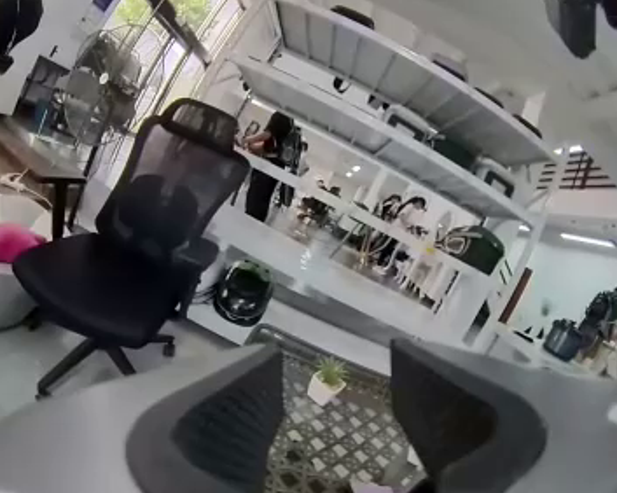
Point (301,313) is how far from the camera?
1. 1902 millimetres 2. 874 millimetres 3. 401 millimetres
1
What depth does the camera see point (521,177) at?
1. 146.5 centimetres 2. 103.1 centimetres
1
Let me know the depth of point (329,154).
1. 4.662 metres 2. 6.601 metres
2
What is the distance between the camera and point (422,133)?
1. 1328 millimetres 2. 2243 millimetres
1
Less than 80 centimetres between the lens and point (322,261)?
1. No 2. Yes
1
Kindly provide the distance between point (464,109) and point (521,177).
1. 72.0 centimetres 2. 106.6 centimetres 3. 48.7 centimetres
1
